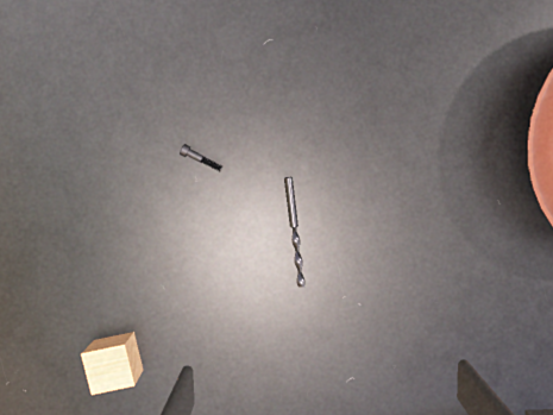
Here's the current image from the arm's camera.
I want to know how far the bolt @ [199, 157] is from the camera. [centimeters] Roughly is fine. Just the number.
44
Tell me the distance between the bolt @ [199, 157] and the cube @ [112, 363]. [centimeters] Roughly is fine. Just the number.
17
what is distance of the cube @ [112, 363] to the camera
[centimeters] Roughly is fine. Just the number.
43
Please tell me the depth of the surface at [157, 44] as seen from the camera. [centimeters] Roughly is fine. Just the number.
44
What is the depth value of the surface at [201, 409] (centimeters)? Roughly is fine. Just the number.
46
